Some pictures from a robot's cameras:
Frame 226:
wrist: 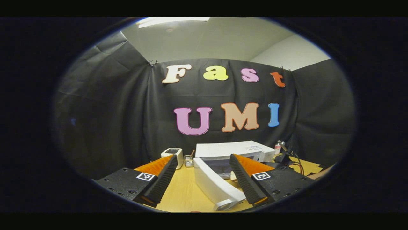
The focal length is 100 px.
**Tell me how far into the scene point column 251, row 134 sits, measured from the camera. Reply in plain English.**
85 cm from the camera.

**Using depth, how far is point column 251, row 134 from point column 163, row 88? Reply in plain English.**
That's roughly 97 cm.

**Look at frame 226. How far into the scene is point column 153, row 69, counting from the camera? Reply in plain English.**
Around 86 cm.

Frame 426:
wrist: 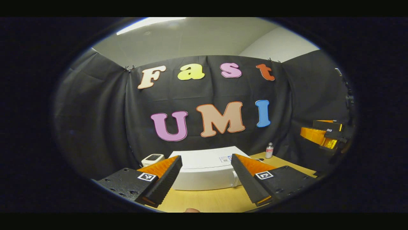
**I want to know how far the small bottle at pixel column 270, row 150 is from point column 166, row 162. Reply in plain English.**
I'd say 83 cm.

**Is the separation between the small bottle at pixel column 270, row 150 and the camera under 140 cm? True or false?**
True.

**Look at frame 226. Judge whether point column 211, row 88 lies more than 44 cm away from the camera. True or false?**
True.

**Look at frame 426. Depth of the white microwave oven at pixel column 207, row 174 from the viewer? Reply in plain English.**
Around 36 cm.

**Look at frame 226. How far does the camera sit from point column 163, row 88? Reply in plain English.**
The camera is 86 cm from point column 163, row 88.

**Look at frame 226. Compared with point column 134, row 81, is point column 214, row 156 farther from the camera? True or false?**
False.

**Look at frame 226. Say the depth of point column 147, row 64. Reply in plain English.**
About 86 cm from the camera.

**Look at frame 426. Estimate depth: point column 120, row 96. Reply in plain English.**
That's 70 cm.

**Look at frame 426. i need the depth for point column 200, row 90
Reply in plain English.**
Approximately 79 cm.

